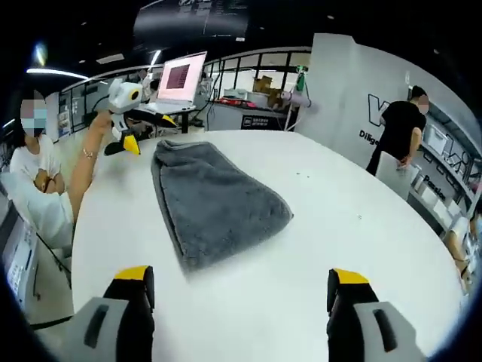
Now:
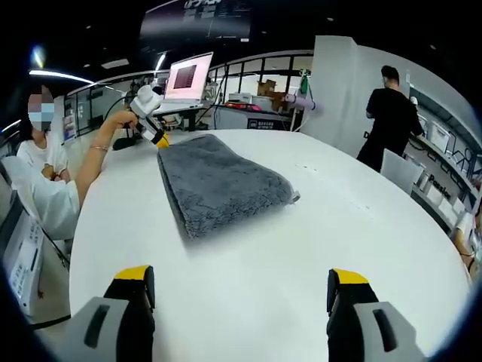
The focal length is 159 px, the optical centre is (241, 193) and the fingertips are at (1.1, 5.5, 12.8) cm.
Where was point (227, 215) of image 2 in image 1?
[225, 248]
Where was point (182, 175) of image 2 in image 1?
[179, 196]
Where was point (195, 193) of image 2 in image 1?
[192, 221]
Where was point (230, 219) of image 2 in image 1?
[229, 250]
